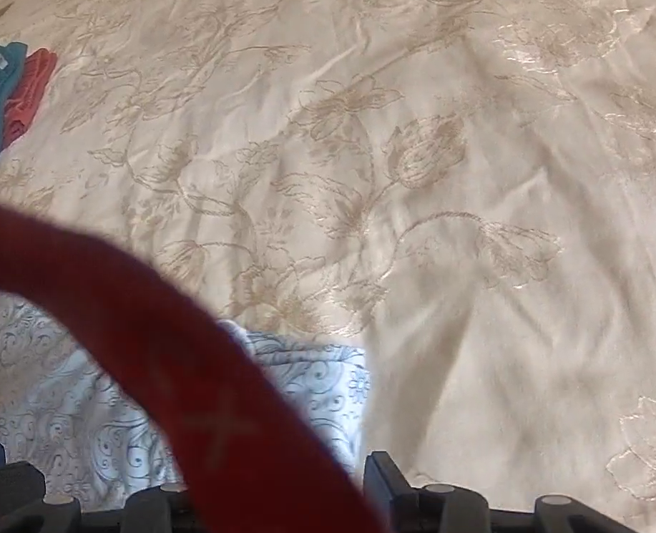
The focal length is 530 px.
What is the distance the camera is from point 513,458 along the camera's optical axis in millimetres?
199

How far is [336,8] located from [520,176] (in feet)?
0.868

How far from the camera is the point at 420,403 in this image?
0.746 feet

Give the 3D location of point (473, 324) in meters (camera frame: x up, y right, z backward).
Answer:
(-0.026, 0.068, -0.242)

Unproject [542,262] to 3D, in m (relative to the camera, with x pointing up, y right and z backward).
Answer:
(0.005, 0.106, -0.250)

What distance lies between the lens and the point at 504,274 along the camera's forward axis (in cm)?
25.3

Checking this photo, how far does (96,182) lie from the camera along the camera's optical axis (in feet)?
1.322

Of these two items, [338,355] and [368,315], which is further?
[368,315]

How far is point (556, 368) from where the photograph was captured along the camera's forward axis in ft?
0.717

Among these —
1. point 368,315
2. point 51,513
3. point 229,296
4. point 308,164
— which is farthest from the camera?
point 308,164

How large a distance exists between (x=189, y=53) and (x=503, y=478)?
1.489ft

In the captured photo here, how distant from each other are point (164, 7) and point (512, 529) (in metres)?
0.666

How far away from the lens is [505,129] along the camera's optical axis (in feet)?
0.992

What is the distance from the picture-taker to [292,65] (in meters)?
0.407

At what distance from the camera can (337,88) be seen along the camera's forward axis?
37.5cm

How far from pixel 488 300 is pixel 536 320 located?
2.5 cm

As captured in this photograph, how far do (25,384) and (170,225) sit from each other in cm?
14.0

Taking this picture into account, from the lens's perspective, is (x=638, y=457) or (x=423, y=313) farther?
(x=423, y=313)

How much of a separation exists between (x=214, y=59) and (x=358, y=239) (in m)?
0.264

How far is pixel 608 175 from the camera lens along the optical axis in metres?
0.263

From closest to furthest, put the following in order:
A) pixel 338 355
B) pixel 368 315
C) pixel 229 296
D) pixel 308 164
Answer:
1. pixel 338 355
2. pixel 368 315
3. pixel 229 296
4. pixel 308 164

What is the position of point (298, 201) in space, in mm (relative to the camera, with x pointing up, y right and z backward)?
(39, -17, -321)

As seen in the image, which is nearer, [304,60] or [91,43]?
[304,60]
